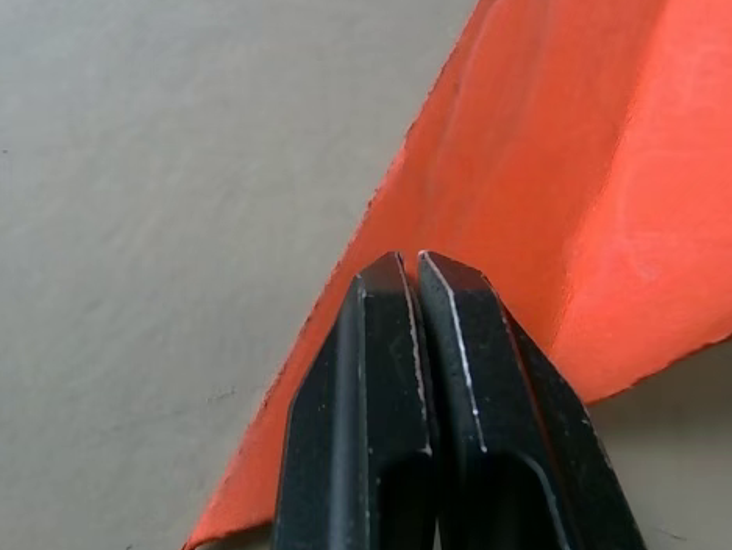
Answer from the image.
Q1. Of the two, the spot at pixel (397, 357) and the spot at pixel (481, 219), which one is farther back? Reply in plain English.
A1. Of the two, the spot at pixel (397, 357) and the spot at pixel (481, 219), the farther is the spot at pixel (481, 219).

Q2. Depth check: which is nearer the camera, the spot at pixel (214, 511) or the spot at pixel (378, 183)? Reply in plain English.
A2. When the spot at pixel (214, 511) and the spot at pixel (378, 183) are compared by distance to the camera, the closer is the spot at pixel (214, 511).

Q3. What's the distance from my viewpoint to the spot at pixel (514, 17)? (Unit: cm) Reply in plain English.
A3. The camera's distance to the spot at pixel (514, 17) comes out to 13.1 centimetres.

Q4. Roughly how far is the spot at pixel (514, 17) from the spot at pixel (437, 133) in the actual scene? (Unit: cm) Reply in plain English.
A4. distance from the spot at pixel (514, 17) to the spot at pixel (437, 133) is roughly 3.6 centimetres

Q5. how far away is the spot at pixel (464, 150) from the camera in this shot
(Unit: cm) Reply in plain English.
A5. The spot at pixel (464, 150) lies at roughly 11.6 centimetres from the camera.

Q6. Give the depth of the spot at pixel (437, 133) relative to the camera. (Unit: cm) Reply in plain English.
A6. The depth at the spot at pixel (437, 133) is 11.9 centimetres.

